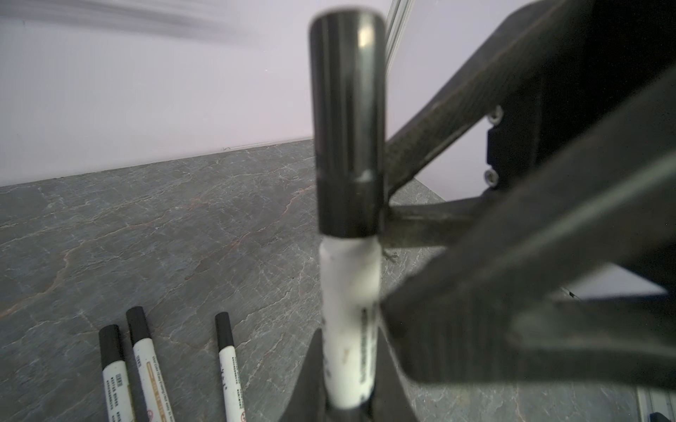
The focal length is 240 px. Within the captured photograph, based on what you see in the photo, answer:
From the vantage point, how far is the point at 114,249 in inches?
10.78

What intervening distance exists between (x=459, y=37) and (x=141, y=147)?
0.671 meters

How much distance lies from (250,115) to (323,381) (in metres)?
0.515

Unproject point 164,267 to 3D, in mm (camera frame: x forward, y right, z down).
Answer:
(276, -207, 65)

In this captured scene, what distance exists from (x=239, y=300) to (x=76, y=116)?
12.82 inches

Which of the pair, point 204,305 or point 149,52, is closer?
point 204,305

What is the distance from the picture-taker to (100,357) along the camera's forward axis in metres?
0.207

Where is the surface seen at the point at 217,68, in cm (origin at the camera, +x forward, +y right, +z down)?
(40.6, -21.3, -22.3)

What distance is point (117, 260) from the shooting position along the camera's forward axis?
0.267 meters

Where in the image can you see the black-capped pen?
(349, 278)

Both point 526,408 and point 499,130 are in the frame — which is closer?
point 499,130

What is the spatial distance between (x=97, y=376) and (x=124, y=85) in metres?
0.341

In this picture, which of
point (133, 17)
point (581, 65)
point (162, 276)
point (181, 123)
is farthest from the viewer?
point (181, 123)

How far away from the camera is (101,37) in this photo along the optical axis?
0.301 m

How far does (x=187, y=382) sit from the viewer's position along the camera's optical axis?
0.693 feet

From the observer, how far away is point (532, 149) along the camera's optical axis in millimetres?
70

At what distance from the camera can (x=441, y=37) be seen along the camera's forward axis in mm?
568

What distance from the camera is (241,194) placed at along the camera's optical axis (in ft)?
1.303
